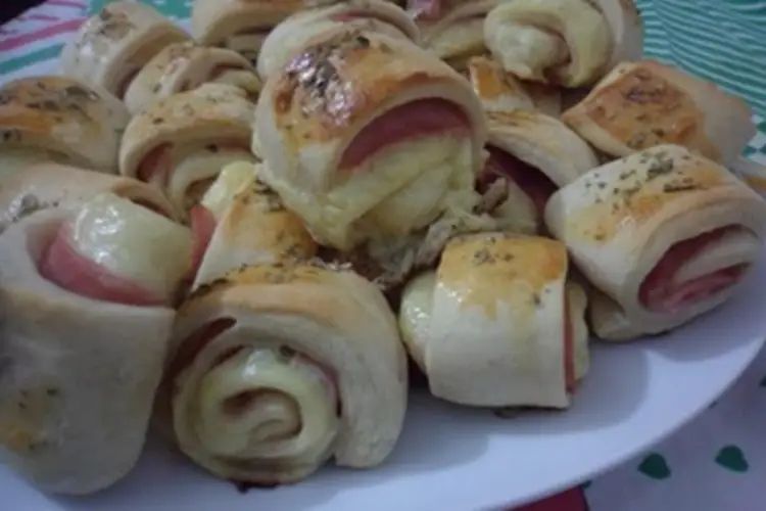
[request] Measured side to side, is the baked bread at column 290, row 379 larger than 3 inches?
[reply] no
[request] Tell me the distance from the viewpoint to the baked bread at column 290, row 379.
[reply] 0.363 meters
